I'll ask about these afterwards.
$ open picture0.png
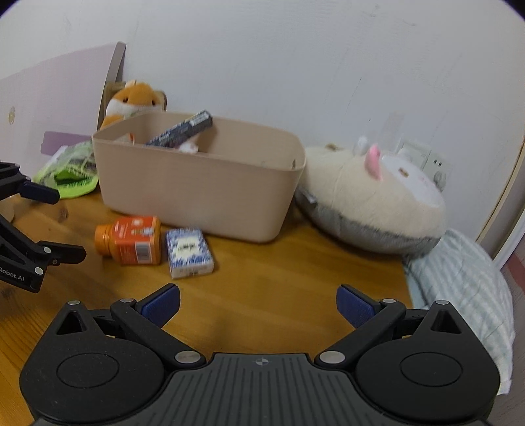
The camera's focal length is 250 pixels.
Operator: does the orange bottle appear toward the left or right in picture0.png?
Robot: left
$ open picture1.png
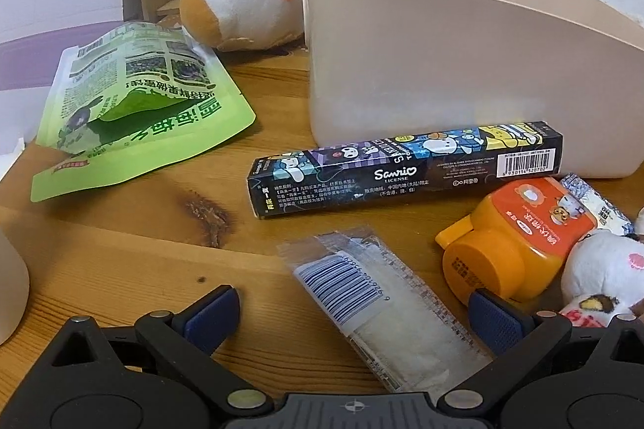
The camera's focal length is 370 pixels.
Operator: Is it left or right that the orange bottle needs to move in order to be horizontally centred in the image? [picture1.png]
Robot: left
